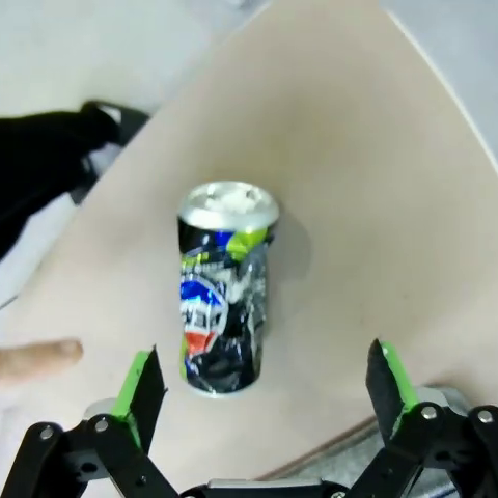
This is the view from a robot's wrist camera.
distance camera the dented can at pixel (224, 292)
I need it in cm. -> approx. 18.8 cm
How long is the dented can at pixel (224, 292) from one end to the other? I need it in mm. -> approx. 121 mm
